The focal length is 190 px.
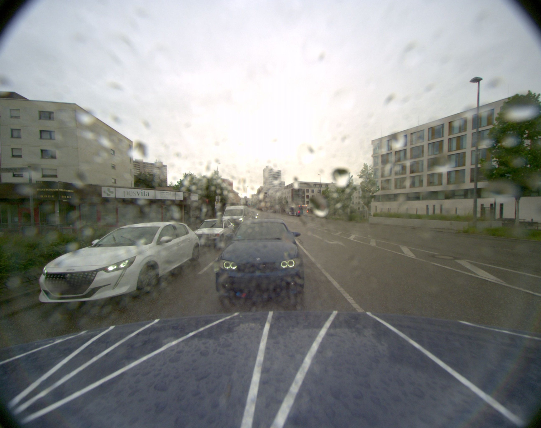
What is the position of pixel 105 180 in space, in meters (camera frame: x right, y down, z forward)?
(-29.45, -6.36, 33.71)

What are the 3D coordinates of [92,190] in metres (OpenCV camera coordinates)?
(-13.53, -1.95, 14.38)

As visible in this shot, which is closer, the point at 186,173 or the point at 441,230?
the point at 441,230

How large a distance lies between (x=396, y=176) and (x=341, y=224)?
34.4 m

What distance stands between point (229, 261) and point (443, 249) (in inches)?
361

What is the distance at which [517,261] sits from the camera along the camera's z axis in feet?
19.7

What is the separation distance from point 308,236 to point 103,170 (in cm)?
3882

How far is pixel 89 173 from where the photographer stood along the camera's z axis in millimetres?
30040

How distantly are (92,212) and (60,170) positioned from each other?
68.3ft

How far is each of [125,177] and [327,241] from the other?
45.7 m

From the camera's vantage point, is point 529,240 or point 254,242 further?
point 529,240

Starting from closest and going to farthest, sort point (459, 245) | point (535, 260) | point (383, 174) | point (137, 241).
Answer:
point (137, 241)
point (535, 260)
point (459, 245)
point (383, 174)

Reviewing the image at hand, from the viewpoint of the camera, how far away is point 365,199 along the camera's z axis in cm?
2413

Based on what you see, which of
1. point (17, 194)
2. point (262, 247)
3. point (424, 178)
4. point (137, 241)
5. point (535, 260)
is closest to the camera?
point (262, 247)

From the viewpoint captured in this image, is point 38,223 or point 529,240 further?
point 38,223

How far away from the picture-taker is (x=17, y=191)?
13.5 m

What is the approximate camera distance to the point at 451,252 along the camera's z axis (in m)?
7.40

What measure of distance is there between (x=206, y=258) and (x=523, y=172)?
16761mm

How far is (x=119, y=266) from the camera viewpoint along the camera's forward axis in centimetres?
352

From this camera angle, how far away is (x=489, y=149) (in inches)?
459

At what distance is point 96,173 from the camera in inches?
1242

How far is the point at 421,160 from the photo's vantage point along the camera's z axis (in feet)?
139

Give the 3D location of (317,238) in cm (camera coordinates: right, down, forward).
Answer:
(284, 142, 1179)
